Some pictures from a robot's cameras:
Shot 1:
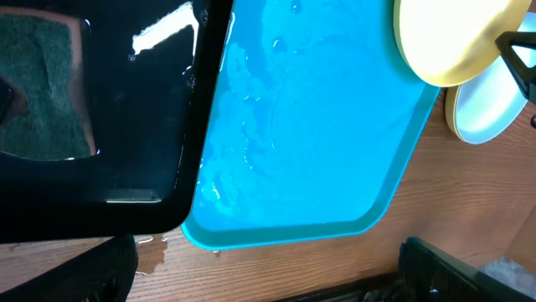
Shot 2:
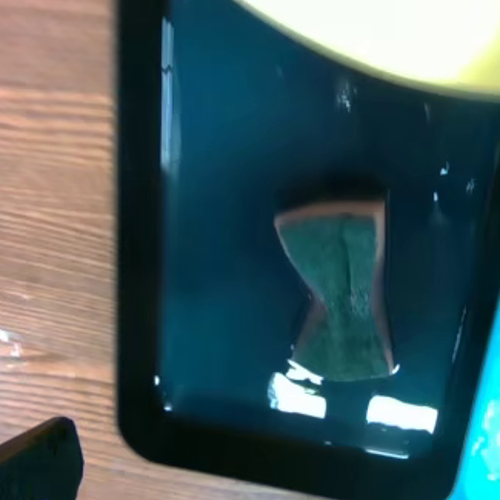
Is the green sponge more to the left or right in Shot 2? right
